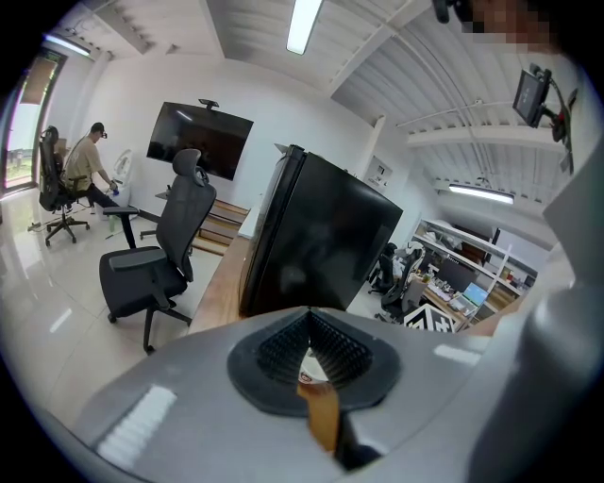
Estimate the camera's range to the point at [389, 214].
around 37.7 cm
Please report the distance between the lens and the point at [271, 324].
around 7.9 cm
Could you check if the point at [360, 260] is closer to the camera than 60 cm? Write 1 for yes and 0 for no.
1
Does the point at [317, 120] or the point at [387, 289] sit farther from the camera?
the point at [387, 289]
